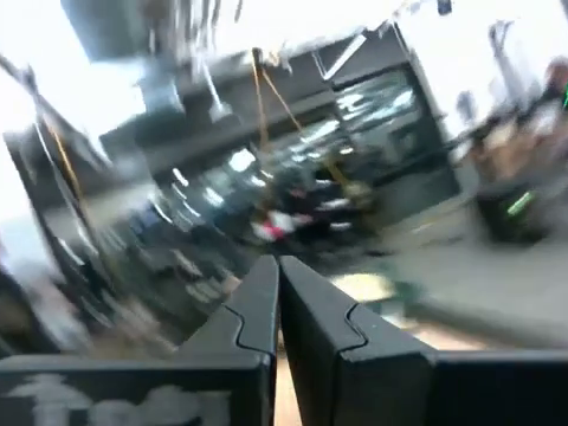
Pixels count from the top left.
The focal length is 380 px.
depth from camera for the spot at (489, 81)
Report lengths in cm. Answer in a sentence. -> The spot at (489, 81) sits about 402cm away.
dist the spot at (155, 157) to the spot at (489, 81) (cm)? Tell me briefly. -> Around 346cm, point to point.
How far from the spot at (406, 143) is the spot at (273, 175) (cm)? Tell me briefly. -> 146cm or so.
Work out how far the spot at (406, 143) is from the camera's viewpoint. Report lengths in cm. Answer in a sentence. -> That's 422cm.
How far off is the spot at (139, 71) from the spot at (509, 46) (cm)? Answer in a sentence. -> That's roughly 362cm.
Guess how far the spot at (139, 71) is from the lens. Report lengths in cm. Tell me briefly. -> 378cm from the camera.
